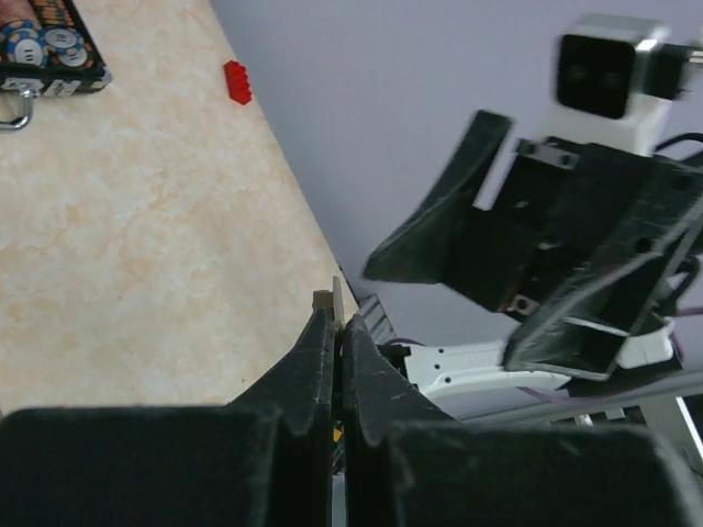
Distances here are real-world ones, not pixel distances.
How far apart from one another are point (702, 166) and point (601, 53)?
0.100 meters

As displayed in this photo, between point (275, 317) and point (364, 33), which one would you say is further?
point (364, 33)

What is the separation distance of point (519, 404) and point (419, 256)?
2.250 feet

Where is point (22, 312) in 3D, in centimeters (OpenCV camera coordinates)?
(-26.9, 4.0, 37.6)

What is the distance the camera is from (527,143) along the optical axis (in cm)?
26.3

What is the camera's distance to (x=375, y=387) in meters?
0.088

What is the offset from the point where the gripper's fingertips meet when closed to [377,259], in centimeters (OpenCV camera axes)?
(1.6, -2.1, 7.4)

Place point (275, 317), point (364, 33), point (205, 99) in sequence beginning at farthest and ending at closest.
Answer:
point (364, 33) → point (205, 99) → point (275, 317)

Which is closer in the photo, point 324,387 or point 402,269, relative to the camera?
point 324,387

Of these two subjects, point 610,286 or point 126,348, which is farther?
point 126,348

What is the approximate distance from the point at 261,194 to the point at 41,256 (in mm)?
358

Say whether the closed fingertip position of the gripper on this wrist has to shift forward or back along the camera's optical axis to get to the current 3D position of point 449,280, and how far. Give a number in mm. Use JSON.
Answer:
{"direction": "forward", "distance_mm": 130}

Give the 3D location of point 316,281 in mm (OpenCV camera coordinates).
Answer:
(-57, 29, 768)

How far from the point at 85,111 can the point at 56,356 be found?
0.269 meters

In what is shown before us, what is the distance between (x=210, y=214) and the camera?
608 mm

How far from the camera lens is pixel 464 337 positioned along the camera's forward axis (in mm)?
868

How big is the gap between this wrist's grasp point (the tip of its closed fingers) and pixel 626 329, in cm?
14.4

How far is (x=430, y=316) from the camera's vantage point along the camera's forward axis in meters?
0.883

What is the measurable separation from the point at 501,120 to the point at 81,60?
44.6 centimetres

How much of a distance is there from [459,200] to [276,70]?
701 millimetres

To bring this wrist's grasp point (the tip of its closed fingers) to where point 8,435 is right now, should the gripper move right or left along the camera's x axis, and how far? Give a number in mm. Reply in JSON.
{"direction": "left", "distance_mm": 20}

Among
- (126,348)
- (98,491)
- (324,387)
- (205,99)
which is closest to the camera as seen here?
(98,491)

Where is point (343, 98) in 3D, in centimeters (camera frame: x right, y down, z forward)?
(-1.5, -28.5, 81.9)

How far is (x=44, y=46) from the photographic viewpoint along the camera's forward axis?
44.4 cm

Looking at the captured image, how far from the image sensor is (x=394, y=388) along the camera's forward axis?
0.088 meters

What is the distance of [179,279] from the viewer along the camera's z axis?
0.527m

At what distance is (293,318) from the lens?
0.679m
